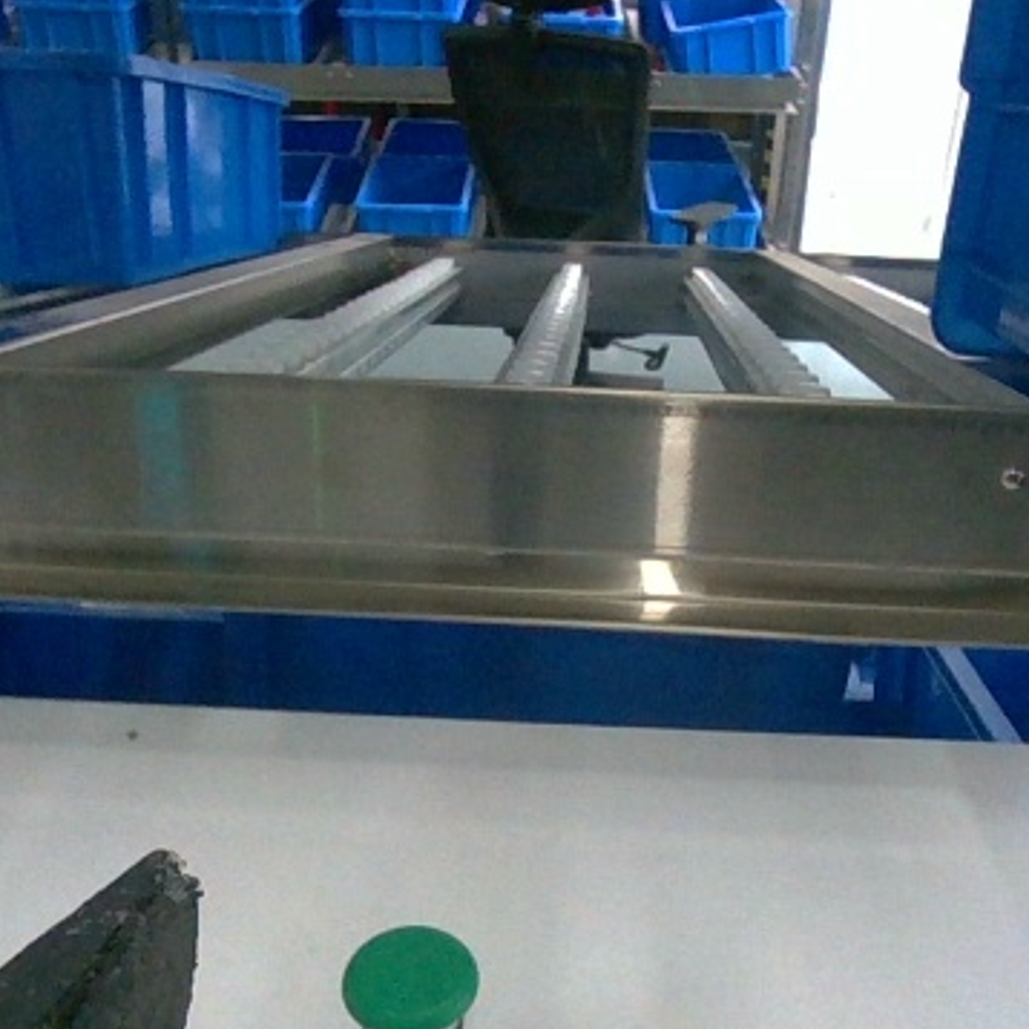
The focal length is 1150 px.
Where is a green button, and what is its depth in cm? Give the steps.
Position in the image: (412, 978)
Endpoints: (343, 981), (478, 981)
Apparent size = 478 − 343 = 135 px
Physical size ≈ 3.7 cm
Distance = focal length × physical size ÷ apparent size = 1150 × 3.7 ÷ 135 = 31.5 cm
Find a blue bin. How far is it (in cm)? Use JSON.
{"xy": [73, 168], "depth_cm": 88.0}
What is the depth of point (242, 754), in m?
0.520
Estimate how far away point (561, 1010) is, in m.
0.404
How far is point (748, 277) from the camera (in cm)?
125.2
